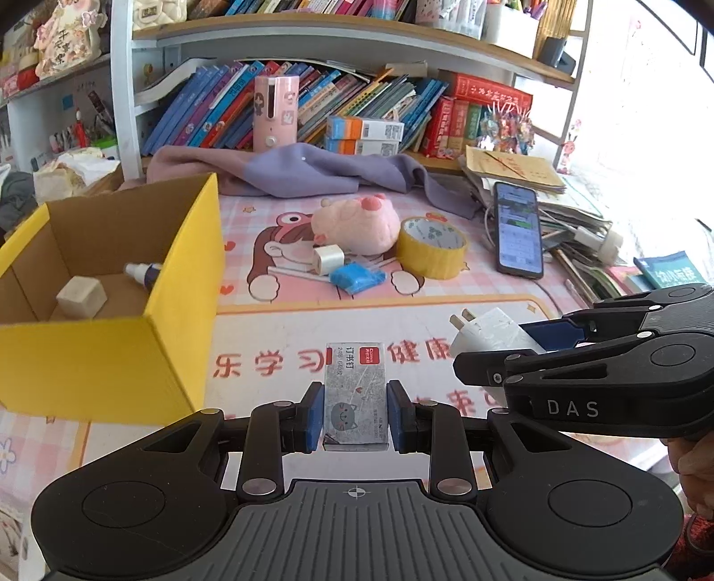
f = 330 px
What's the distance to the spot at x=155, y=94 from the camera position? Round it. Around 0.45m
What's the distance to the spot at x=348, y=334 from the camera position? Round it. Around 0.32m
What's the distance to the spot at x=632, y=244 from the camera position? Round it. Around 0.80m
What's the distance to the spot at x=152, y=255 from the camera position? Round it. Around 0.33m
What's the distance to the spot at x=507, y=465 from the camera position? Round it. Around 0.07m
What's the distance to the spot at x=504, y=94 from the camera position? Round it. Around 0.61m
